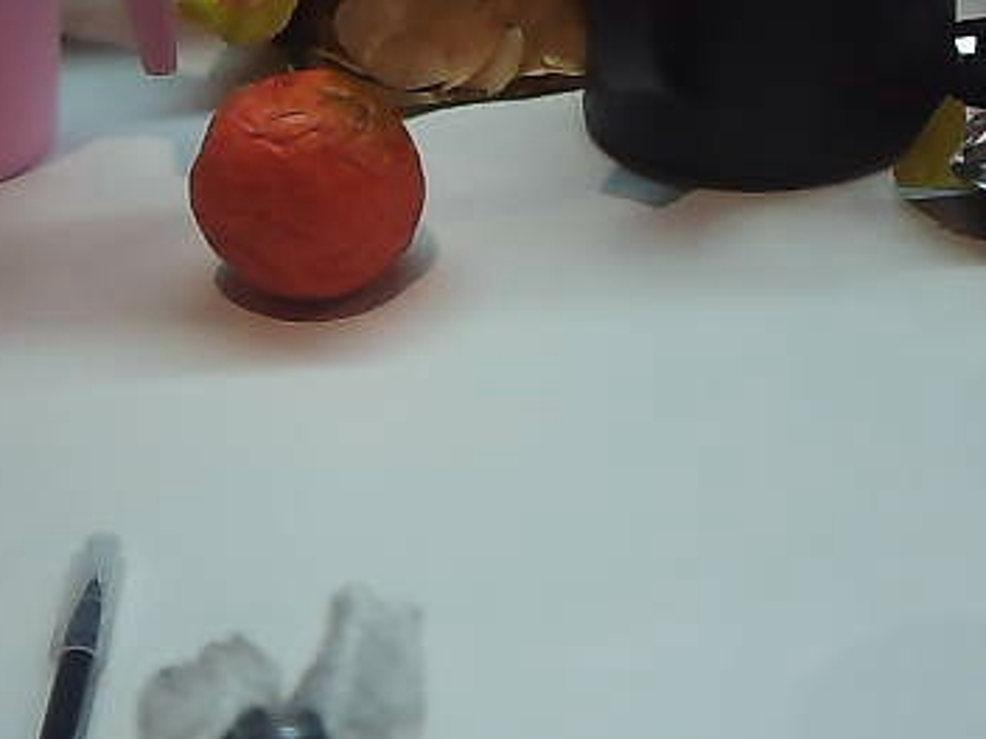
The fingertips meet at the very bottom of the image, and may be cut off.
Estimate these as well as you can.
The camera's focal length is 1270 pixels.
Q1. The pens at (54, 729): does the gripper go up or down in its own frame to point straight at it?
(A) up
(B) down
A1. (B) down

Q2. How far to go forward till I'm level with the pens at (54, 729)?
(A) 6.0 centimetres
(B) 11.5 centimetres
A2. (B) 11.5 centimetres

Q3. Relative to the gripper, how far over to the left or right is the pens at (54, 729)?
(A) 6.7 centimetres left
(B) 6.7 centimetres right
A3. (A) 6.7 centimetres left

